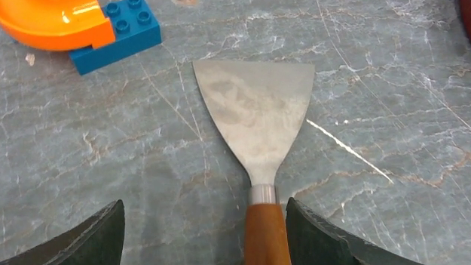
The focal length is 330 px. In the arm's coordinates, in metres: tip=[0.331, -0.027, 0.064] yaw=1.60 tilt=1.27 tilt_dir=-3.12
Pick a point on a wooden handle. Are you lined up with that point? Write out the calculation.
Wooden handle: pixel (267, 258)
Spot straight below the gripper: (205, 232)
Offset right in the image ≈ 0.032 m
Offset up in the image ≈ -0.018 m
Image right, in the arm's axes = (cos(yaw), sin(yaw)) = (cos(1.60), sin(1.60)) = (-0.029, 1.000)
Image up, in the arm's axes = (-sin(yaw), cos(yaw)) = (-1.000, -0.029)
Move = offset right × image right + offset up × image up = 0.032 × (-0.029, 1.000) + (-0.018) × (-1.000, -0.029) = (0.017, 0.033) m
Target = tip + move = (0.331, -0.027) + (0.017, 0.033) = (0.348, 0.006) m
Distance to move = √(0.017² + 0.033²) = 0.037 m
Lined up (within 0.02 m)? 0.037 ≥ 0.02, so no
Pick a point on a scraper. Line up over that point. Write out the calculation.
Scraper: pixel (256, 93)
Spot straight below the gripper: (205, 232)
Offset right in the image ≈ 0.034 m
Offset up in the image ≈ 0.094 m
Image right, in the arm's axes = (cos(yaw), sin(yaw)) = (cos(1.60), sin(1.60)) = (-0.029, 1.000)
Image up, in the arm's axes = (-sin(yaw), cos(yaw)) = (-1.000, -0.029)
Move = offset right × image right + offset up × image up = 0.034 × (-0.029, 1.000) + 0.094 × (-1.000, -0.029) = (-0.095, 0.031) m
Target = tip + move = (0.331, -0.027) + (-0.095, 0.031) = (0.236, 0.004) m
Distance to move = √((-0.095)² + 0.031²) = 0.100 m
Lined up already (within 0.02 m)? 0.100 ≥ 0.02, so no
